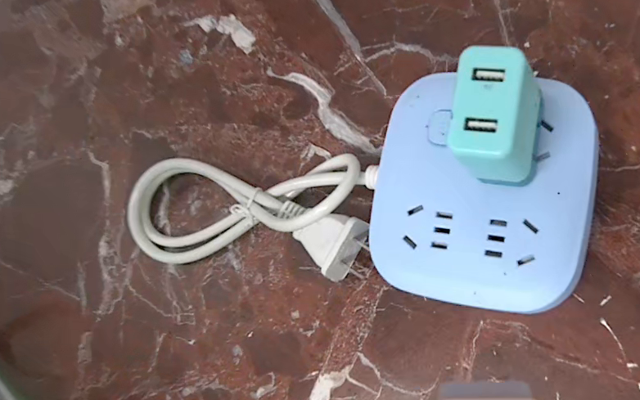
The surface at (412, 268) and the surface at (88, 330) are 21.5 centimeters apart.
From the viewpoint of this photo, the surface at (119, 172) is 38.8 centimeters away.
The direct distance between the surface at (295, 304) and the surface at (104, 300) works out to 12.6 centimeters.
